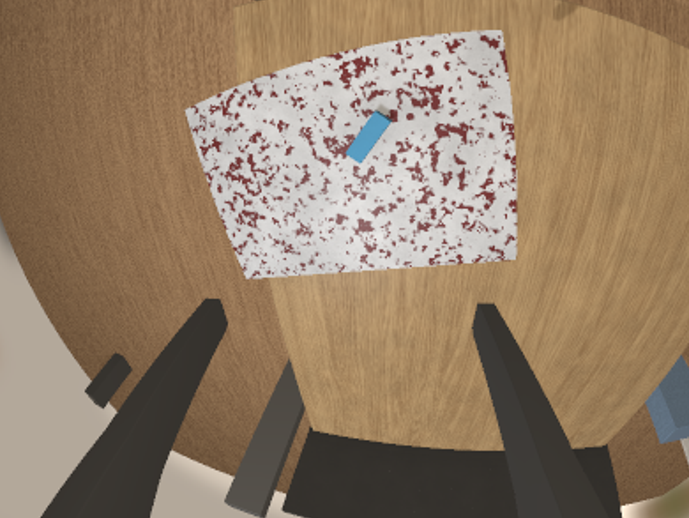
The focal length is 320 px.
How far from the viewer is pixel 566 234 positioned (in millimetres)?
352

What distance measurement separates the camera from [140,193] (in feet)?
4.583

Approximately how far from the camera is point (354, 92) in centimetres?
33.9

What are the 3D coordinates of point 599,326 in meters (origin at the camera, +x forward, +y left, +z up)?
(0.403, -0.420, -0.110)

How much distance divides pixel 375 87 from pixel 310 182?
150 millimetres

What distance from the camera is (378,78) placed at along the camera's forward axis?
1.061ft

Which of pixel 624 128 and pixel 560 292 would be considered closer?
pixel 624 128

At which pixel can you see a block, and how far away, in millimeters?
[368, 137], 348 millimeters

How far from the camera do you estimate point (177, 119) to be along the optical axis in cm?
113.8

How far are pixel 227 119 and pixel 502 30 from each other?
0.360 meters

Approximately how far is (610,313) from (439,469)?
54.4cm

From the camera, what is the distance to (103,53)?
3.391 ft

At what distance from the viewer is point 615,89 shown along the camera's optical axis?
0.240 m

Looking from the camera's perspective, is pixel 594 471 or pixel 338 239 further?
pixel 594 471

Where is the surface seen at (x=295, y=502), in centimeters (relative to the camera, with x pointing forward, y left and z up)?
(60.1, 13.1, -57.2)

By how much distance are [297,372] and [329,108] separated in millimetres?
512

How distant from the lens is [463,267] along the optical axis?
420 mm
